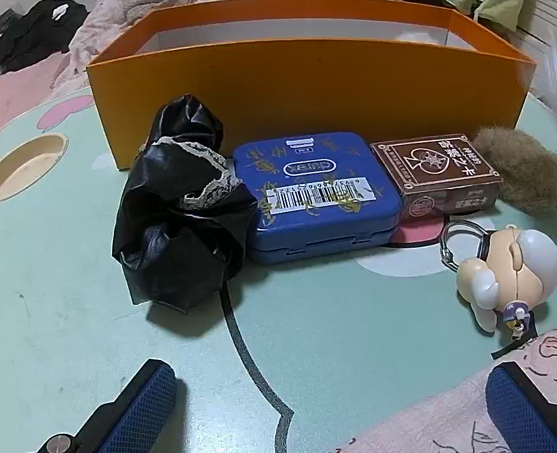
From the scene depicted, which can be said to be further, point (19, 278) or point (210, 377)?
point (19, 278)

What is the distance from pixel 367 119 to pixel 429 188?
0.176ft

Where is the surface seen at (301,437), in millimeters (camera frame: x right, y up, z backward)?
(6, -65, -101)

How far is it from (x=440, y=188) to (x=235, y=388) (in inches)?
4.59

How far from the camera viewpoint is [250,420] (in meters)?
0.105

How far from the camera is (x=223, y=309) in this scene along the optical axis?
0.135 meters

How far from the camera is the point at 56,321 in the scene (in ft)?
0.437

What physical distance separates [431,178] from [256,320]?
0.098 m

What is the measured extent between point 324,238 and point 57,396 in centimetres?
12.1

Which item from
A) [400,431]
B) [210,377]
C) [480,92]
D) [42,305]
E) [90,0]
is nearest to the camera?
[400,431]

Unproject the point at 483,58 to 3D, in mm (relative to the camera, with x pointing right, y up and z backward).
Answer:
(102, 91, -156)

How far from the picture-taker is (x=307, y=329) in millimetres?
128

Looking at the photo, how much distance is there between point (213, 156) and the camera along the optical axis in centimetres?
13.4

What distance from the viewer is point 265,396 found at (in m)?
0.111

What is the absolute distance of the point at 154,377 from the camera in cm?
9.8

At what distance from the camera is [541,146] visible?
0.530 feet

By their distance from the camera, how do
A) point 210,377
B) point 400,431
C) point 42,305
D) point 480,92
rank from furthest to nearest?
1. point 480,92
2. point 42,305
3. point 210,377
4. point 400,431

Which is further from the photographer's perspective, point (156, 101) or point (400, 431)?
point (156, 101)

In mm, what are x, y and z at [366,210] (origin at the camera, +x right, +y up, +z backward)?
(33, 6, -139)

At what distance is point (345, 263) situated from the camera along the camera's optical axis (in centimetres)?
14.8

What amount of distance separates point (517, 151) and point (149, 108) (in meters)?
0.187

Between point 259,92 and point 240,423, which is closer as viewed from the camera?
point 240,423

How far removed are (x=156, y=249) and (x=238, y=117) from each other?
8.9 cm
